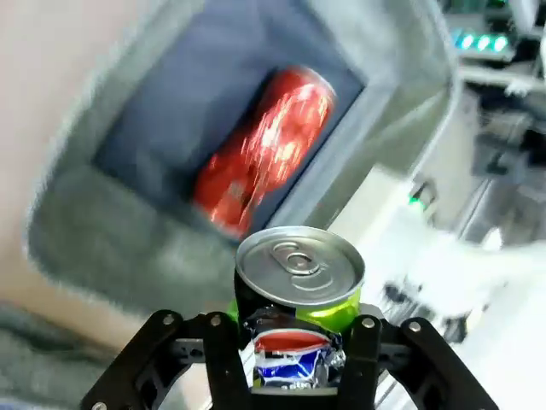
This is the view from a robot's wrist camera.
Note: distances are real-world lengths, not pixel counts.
**Kindly provide the distance between point 391,16 and point 366,165.**
13.8 cm

**From the camera's viewpoint, is point 24,164 closer in than point 340,334? Yes or no?**
no

**Depth reading at point 395,153?**
26.1 cm

